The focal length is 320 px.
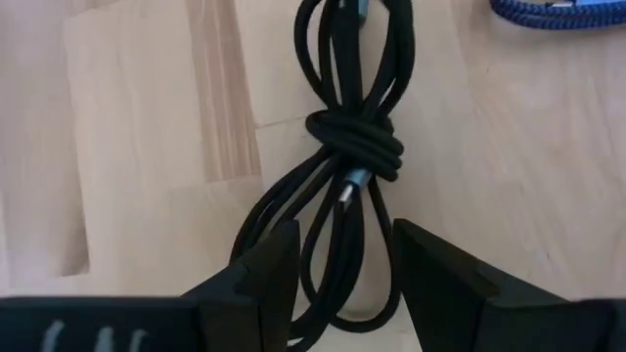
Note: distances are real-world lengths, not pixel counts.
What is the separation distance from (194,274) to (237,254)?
30mm

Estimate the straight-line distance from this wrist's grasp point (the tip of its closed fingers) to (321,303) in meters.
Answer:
0.032

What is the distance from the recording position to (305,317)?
4.82 inches

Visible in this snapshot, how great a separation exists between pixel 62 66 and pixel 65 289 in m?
0.117

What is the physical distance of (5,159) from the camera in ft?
0.562

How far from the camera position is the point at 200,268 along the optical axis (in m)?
0.148

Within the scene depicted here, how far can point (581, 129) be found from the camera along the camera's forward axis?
0.402 feet

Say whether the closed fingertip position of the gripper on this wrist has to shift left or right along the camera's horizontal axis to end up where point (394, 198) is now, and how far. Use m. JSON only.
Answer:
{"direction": "right", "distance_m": 0.023}

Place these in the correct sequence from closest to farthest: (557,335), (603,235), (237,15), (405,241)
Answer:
(557,335), (405,241), (603,235), (237,15)

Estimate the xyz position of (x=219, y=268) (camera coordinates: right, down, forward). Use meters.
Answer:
(-0.044, 0.042, 0.146)

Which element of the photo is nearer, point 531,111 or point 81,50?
point 531,111

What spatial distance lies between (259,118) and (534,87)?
116mm

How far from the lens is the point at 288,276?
0.270 ft

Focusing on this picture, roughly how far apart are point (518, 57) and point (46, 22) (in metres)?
0.236

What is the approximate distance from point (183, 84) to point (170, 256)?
0.274ft

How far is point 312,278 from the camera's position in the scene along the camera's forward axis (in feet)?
0.442

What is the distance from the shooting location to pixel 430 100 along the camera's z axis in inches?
5.25

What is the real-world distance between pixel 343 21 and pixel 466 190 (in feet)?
0.267

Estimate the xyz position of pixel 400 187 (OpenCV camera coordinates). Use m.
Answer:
(0.036, 0.004, 0.134)

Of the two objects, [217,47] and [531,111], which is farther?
[217,47]

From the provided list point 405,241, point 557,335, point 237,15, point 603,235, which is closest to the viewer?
point 557,335

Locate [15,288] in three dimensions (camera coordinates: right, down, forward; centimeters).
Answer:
(-15.8, 5.8, 16.6)

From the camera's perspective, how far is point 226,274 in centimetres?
6.7

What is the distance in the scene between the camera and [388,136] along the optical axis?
0.359 feet

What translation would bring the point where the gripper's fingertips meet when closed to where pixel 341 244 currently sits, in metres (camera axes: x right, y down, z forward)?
(-0.001, 0.006, 0.005)

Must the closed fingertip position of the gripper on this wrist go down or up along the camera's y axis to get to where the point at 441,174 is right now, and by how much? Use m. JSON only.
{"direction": "up", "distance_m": 0.020}
